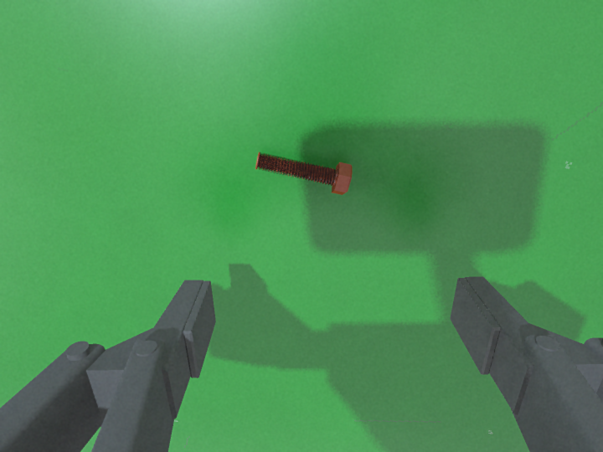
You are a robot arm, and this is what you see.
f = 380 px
Does the end effector need a leftward or rightward shift to align with pixel (388, 319)?
[A] right
[B] left
-> A
Would the gripper have to move left or right to meet pixel (8, 71)?
[A] left
[B] right
-> A
For the fingers to point straight at the bolt @ (310, 172), how much horizontal and vertical travel is needed?
[A] 0.3 inches to the left, then 1.3 inches up
[B] 0.3 inches to the left, then 1.3 inches down
-> A
Quick one: depth of the bolt @ (310, 172)?
[A] 4.9 inches
[B] 2.6 inches
[C] 0.7 inches
[D] 1.4 inches
-> A
